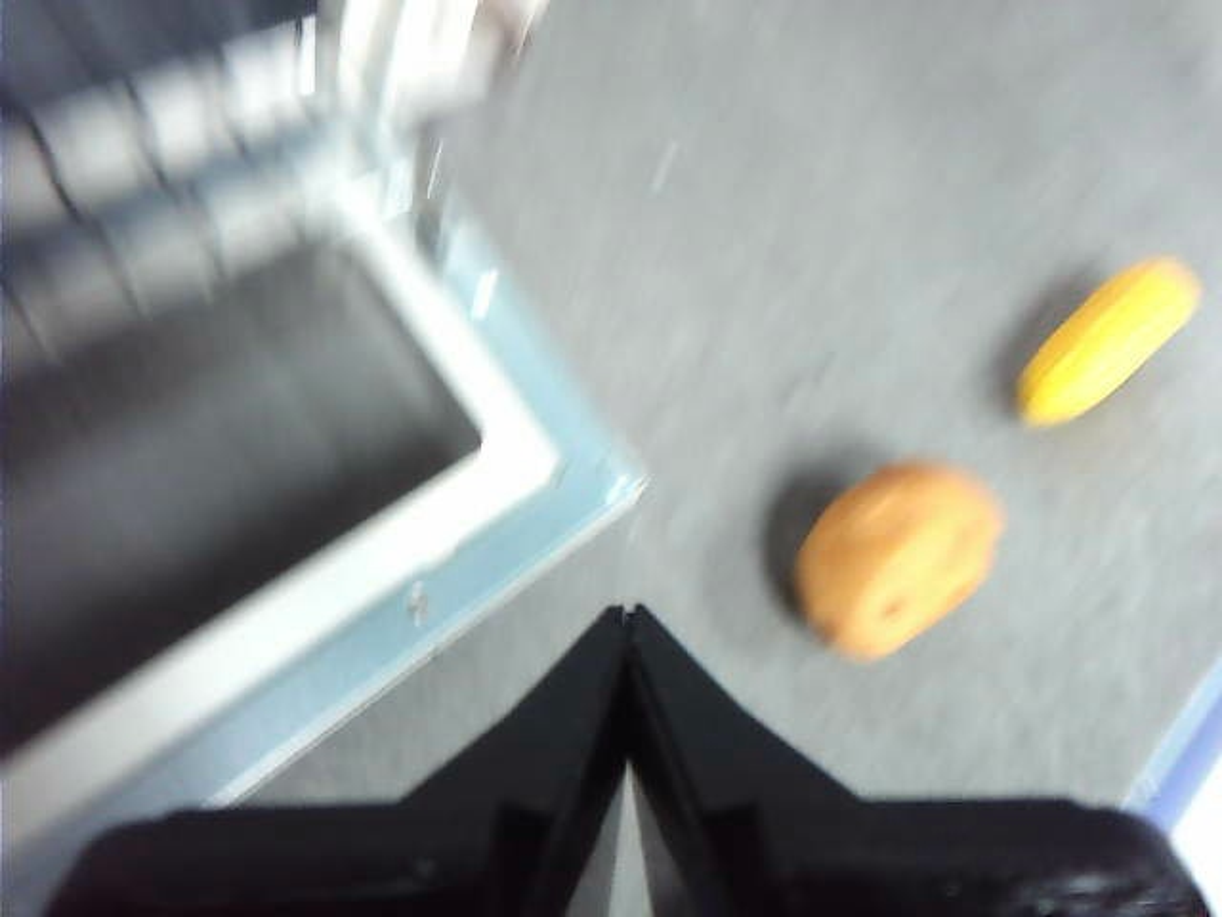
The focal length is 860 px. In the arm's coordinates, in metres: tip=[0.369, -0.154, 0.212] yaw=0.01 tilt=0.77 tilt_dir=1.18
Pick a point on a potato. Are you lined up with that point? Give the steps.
Potato: pixel (898, 553)
Going straight down, the gripper lands at: (431, 712)
Error right in the picture ≈ 0.166 m
Error up in the picture ≈ 0.058 m
Picture right, in the arm's axes = (cos(yaw), sin(yaw)) = (cos(0.01), sin(0.01)) = (1.000, 0.010)
Picture up, in the arm's axes = (-sin(yaw), cos(yaw)) = (-0.010, 1.000)
Move = error right · picture right + error up · picture up = 0.166 · (1.000, 0.010) + 0.058 · (-0.010, 1.000) = (0.165, 0.060) m
Target = tip + move = (0.369, -0.154) + (0.165, 0.060) = (0.534, -0.094) m
Length of the move = √(0.165² + 0.060²) = 0.176 m
Lined up (within 0.02 m)? 0.176 ≥ 0.02, so no
